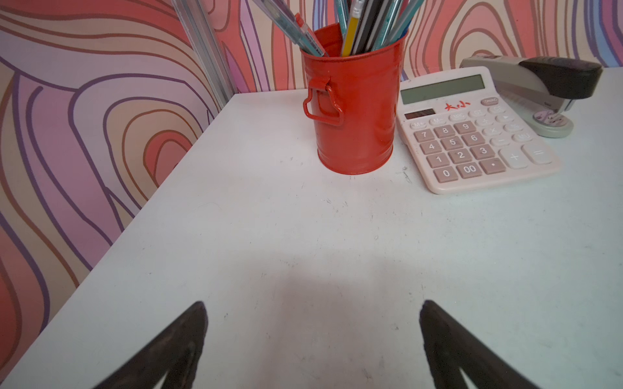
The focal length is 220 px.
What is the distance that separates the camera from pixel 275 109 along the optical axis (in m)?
0.371

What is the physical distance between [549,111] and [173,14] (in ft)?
1.743

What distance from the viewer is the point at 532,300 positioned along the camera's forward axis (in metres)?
0.146

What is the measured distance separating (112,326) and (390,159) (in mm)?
301

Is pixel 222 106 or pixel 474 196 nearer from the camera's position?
pixel 474 196

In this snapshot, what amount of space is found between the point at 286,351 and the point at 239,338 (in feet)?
0.119

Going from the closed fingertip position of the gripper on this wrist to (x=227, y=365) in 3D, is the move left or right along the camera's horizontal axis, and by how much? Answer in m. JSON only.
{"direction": "left", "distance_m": 0.059}

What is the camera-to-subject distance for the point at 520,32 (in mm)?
323

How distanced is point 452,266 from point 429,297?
31mm

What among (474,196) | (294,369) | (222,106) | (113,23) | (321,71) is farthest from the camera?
(222,106)

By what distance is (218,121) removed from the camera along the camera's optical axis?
38.0 centimetres

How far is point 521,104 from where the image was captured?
253mm

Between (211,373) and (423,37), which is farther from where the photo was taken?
(423,37)

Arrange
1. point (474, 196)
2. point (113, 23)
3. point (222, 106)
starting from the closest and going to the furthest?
point (474, 196) < point (113, 23) < point (222, 106)

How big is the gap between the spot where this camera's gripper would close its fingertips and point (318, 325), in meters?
0.075

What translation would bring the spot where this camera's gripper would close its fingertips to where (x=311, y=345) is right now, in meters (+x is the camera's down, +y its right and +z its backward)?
(0.049, -0.001, -0.056)

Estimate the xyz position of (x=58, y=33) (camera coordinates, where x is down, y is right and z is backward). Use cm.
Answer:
(-15.4, -26.7, -22.8)

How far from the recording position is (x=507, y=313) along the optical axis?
0.144 m

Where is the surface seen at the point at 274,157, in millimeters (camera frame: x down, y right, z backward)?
(-43, -52, -288)

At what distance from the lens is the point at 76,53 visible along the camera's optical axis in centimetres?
24.1

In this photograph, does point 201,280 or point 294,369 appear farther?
point 201,280

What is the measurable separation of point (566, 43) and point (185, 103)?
0.603m

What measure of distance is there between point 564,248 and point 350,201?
0.542 ft

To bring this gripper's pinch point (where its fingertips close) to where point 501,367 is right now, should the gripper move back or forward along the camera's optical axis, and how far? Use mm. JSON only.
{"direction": "back", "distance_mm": 33}

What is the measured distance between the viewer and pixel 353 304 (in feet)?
0.532

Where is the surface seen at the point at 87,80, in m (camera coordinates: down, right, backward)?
(-0.120, -0.262, -0.251)

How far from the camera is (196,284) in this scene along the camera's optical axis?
7.56 inches
